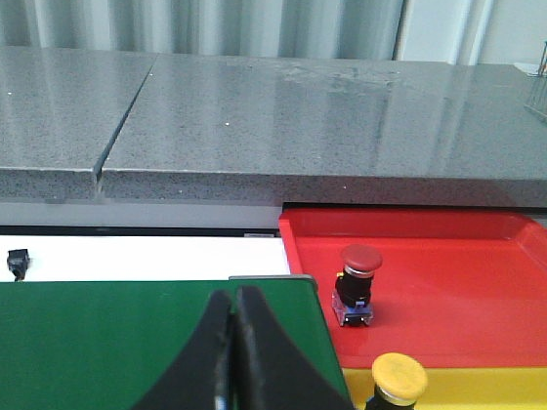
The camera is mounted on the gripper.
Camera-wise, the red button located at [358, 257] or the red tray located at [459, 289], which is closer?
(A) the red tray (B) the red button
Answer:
B
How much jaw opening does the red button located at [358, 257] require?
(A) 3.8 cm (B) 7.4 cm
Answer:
A
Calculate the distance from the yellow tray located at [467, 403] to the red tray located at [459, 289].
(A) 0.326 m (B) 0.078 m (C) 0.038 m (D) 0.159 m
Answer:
D
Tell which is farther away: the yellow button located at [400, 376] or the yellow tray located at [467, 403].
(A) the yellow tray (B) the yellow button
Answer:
A
